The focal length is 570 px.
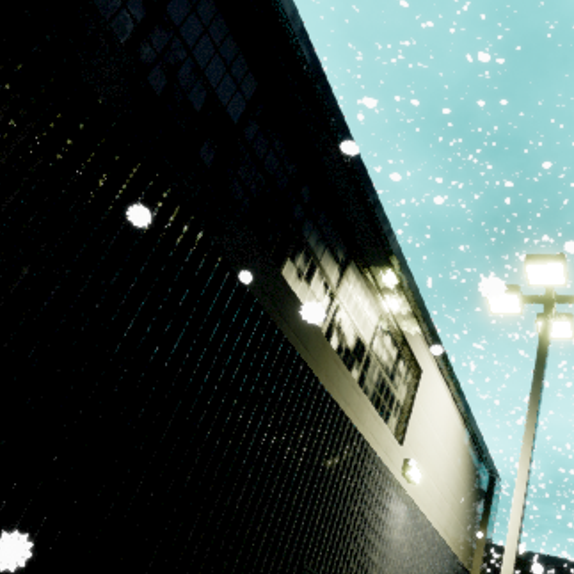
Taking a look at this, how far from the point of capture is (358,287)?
319 inches

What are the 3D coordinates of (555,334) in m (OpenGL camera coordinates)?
(5.70, -1.03, -11.68)

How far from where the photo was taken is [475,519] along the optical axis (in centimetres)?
1292

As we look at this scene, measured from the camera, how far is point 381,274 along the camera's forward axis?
27.6 ft

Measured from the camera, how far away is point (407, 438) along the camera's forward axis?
930cm

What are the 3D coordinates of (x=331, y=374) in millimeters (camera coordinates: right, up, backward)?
(584, -1123, -7135)

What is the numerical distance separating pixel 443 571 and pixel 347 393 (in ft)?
19.9

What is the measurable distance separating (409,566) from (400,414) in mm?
2702

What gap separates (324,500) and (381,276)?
3.34 meters

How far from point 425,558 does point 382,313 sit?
495 cm

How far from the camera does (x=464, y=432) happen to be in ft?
39.7

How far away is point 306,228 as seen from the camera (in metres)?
6.97

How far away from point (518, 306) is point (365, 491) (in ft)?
18.4

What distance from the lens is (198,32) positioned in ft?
18.0

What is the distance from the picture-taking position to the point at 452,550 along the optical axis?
11.4 m

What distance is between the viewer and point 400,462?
29.7ft

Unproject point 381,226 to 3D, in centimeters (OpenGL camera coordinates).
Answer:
(136, 83, -816)
